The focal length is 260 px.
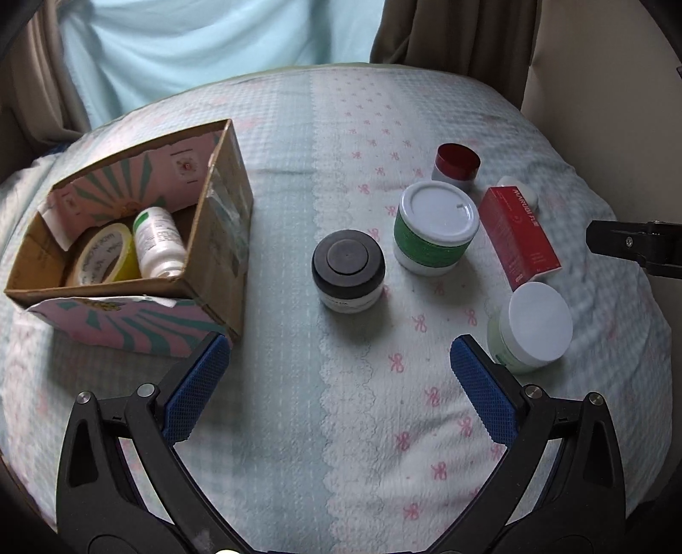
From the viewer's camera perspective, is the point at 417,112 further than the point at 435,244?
Yes

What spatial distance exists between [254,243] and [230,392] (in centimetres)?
14.1

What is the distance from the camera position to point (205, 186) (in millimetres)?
147

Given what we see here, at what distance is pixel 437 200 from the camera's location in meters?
0.21

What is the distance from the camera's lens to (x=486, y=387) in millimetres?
75

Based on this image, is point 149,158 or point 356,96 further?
point 356,96

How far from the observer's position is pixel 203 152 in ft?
0.72

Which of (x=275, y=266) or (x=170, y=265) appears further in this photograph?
(x=275, y=266)

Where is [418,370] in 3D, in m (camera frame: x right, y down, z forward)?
(0.058, 0.082, 0.179)

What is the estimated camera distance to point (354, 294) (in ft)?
0.59

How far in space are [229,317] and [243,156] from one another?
238 mm

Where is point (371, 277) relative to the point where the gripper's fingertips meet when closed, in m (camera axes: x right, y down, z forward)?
(0.020, -0.024, 0.047)

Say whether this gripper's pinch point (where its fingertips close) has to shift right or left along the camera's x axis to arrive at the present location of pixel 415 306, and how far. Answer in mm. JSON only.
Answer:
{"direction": "right", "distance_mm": 62}

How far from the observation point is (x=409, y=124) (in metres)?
0.36

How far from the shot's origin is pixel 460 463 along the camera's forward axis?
0.13 meters

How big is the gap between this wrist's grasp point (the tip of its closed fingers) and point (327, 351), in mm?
70

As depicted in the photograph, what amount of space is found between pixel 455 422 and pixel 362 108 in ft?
1.46

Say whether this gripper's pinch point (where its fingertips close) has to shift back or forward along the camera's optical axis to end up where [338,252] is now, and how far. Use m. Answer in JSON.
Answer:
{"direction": "forward", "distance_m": 0.056}

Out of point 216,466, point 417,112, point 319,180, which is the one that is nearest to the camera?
point 216,466

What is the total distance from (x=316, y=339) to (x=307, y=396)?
0.05 metres

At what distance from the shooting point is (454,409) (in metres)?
0.16

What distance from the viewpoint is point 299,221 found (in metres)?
0.26

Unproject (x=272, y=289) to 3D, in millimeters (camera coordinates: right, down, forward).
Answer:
(-60, 25, 221)

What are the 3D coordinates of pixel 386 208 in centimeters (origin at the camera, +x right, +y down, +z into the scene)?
(4.7, -5.4, 26.8)

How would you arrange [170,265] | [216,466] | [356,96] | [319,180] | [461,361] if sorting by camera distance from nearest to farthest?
1. [461,361]
2. [216,466]
3. [170,265]
4. [319,180]
5. [356,96]

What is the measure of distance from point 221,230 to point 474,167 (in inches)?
10.18

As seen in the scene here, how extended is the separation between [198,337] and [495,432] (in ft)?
0.60
